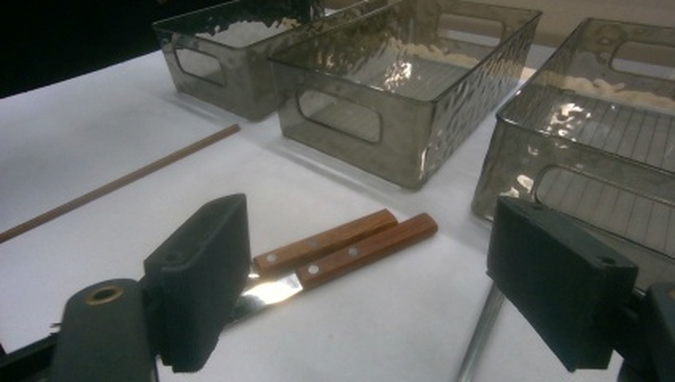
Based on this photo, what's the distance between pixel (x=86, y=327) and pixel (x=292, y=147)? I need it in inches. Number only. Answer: 10.8
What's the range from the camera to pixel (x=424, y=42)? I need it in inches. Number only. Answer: 18.0
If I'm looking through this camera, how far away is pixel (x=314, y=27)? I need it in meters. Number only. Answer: 0.367
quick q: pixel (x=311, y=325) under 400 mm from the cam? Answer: yes
